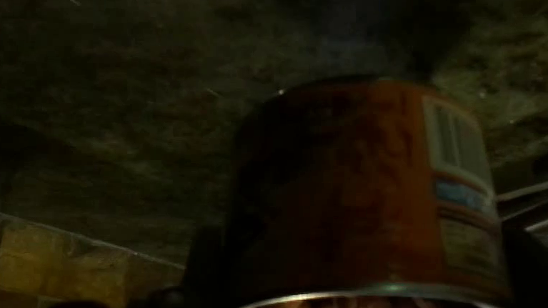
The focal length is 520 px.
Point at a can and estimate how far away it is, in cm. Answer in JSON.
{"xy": [362, 214], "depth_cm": 12.2}
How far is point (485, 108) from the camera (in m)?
0.27
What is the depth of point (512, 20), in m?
0.21
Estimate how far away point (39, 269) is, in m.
0.36
